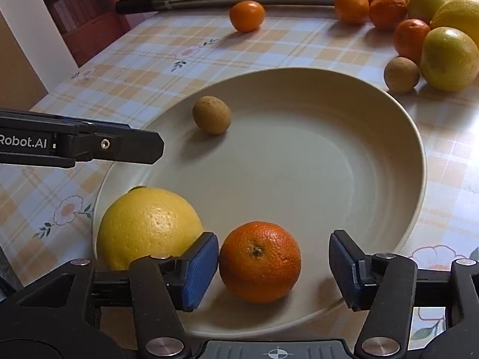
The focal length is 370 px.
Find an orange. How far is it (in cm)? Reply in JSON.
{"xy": [259, 254], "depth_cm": 13.1}
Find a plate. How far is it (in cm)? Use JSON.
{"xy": [319, 152], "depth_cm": 23.6}
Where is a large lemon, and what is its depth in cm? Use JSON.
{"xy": [477, 17], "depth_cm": 23.6}
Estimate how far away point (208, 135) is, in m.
0.274
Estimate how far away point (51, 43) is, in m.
0.963
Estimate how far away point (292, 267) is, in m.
0.134
